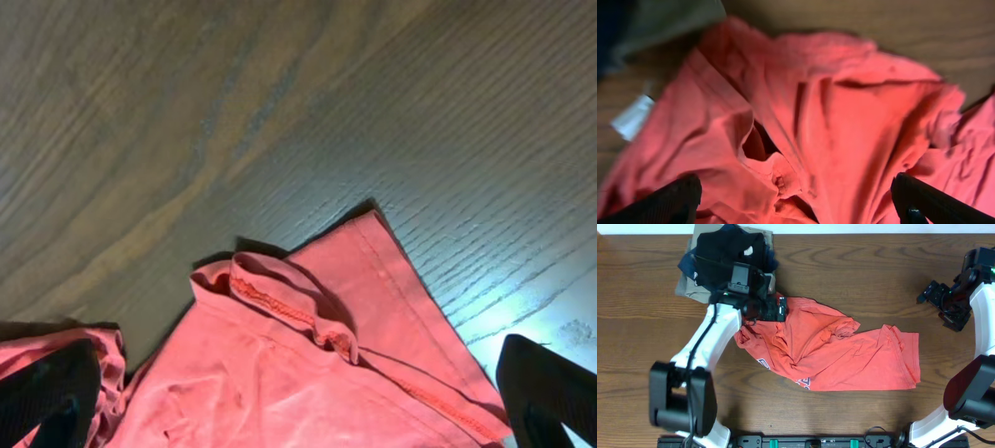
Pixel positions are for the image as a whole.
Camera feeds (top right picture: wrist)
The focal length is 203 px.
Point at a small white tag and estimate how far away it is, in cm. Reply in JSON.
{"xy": [632, 117], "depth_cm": 15.7}
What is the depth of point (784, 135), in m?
0.187
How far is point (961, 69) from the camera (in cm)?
28.4
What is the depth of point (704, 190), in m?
0.167
